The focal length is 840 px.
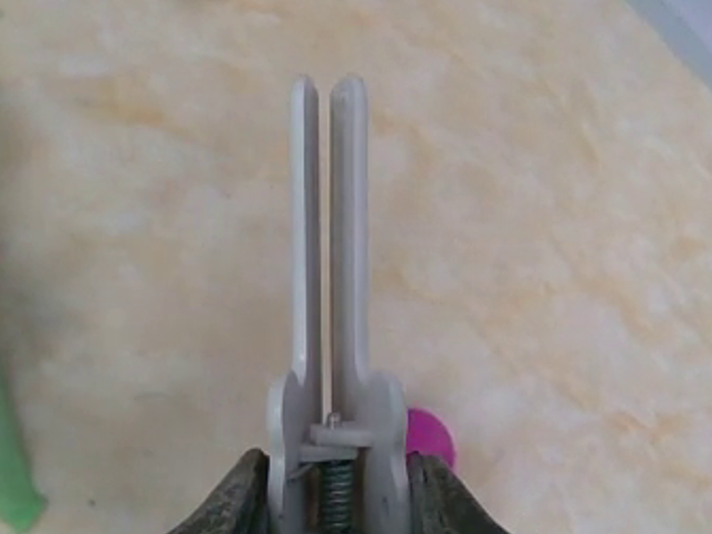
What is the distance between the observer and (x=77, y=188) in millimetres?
424

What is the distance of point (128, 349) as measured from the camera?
40.9 centimetres

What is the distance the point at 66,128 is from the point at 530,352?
263mm

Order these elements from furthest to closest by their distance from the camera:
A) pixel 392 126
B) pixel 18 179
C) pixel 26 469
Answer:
1. pixel 392 126
2. pixel 18 179
3. pixel 26 469

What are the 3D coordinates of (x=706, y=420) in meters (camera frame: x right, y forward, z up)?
(0.188, 0.436, -0.082)

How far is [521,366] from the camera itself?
431 millimetres

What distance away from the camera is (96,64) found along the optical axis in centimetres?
44.0

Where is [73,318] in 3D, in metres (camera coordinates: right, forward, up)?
(-0.138, 0.410, -0.025)

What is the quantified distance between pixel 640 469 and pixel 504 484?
0.075 meters

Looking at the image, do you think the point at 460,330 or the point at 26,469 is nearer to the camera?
the point at 26,469

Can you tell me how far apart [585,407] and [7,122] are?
1.078 feet

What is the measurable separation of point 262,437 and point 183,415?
0.040 metres

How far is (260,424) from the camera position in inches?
16.09

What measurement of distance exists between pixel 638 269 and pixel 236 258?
0.215m

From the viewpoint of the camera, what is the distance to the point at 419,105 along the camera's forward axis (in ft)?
1.497

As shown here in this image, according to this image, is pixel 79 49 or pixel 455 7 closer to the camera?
pixel 79 49

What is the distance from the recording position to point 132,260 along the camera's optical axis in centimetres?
41.9

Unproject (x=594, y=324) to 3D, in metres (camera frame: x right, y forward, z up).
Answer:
(0.127, 0.441, -0.031)

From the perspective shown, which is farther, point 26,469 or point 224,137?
point 224,137

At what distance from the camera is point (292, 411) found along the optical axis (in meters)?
0.134

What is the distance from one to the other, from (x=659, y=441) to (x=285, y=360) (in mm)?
202

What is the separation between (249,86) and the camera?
17.60 inches

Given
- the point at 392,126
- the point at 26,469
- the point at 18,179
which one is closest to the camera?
the point at 26,469
